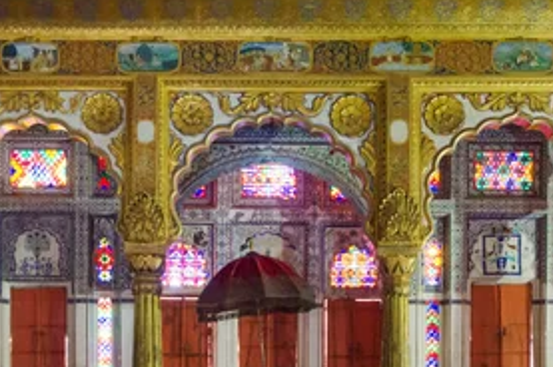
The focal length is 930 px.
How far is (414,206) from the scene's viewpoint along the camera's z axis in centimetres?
1214

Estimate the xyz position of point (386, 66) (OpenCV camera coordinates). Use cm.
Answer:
(142, -151, 1233)

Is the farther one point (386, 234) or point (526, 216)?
point (526, 216)

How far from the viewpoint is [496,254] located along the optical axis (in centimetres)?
1446

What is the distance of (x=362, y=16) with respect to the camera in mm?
12252

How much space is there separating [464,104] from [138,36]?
14.3 feet

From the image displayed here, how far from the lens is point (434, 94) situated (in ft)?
40.8

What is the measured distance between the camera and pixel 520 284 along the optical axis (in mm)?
14431

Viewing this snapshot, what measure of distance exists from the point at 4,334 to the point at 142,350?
10.1ft

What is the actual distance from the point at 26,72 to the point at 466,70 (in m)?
5.73

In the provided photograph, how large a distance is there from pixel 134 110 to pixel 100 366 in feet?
14.1

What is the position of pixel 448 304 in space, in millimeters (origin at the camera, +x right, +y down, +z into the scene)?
(2633, 1856, 14274)

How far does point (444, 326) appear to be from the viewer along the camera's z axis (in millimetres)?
14261

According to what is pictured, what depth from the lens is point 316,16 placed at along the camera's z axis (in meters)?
12.2

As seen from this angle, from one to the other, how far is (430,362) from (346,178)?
10.2ft

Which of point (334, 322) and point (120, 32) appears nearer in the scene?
point (120, 32)

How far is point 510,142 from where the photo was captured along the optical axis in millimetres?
14643

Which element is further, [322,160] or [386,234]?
[322,160]

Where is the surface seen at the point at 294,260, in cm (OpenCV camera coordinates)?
(28, 121, 1460)

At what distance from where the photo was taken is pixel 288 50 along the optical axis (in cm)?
1236

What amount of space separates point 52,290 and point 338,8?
613cm
